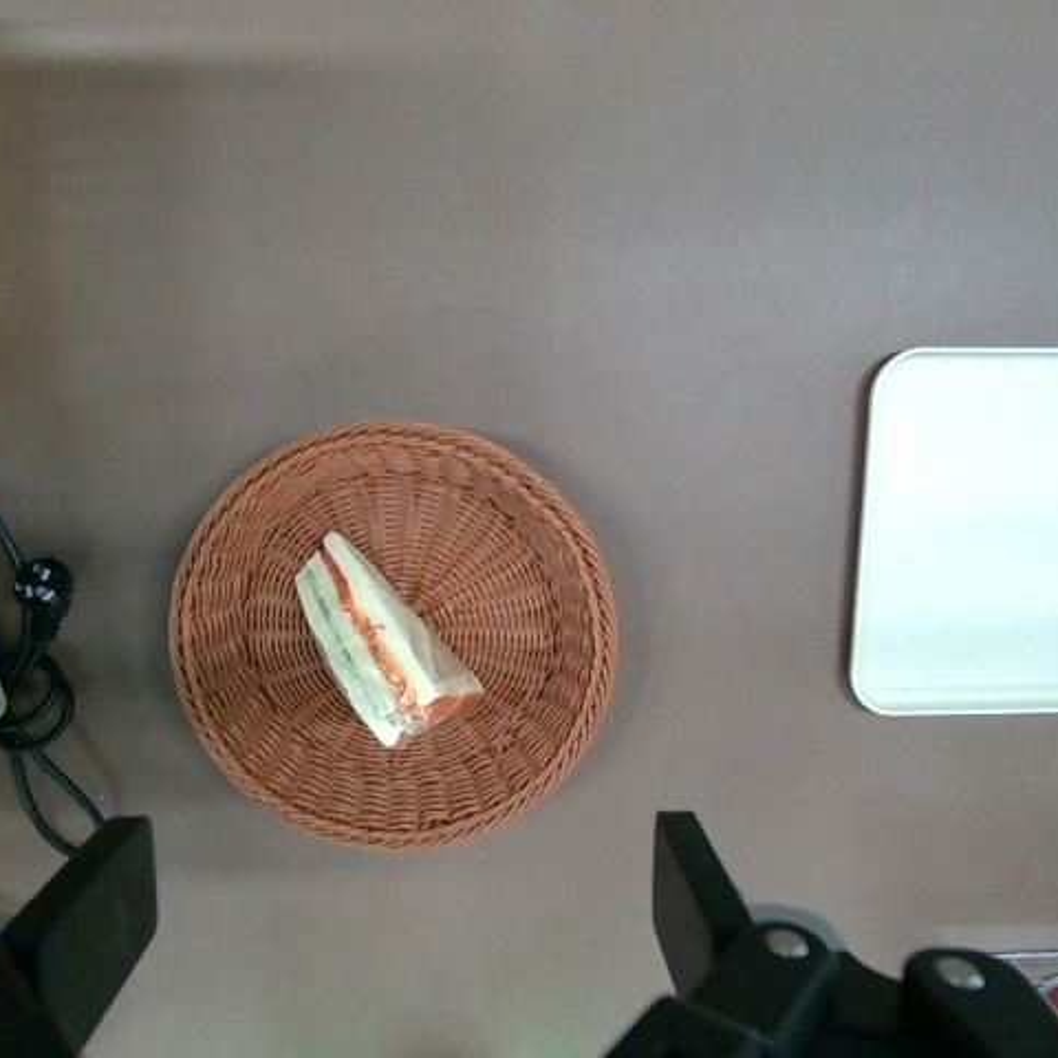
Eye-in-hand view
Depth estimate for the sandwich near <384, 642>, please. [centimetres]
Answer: Roughly 51.8 cm from the viewpoint.
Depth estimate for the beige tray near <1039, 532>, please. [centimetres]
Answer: Roughly 61.5 cm from the viewpoint.
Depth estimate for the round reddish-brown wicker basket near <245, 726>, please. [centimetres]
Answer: Roughly 59.4 cm from the viewpoint.
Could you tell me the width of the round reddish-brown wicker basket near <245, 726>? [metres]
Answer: Approximately 0.291 m.
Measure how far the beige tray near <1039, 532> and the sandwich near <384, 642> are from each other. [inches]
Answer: I get 18.6 in.
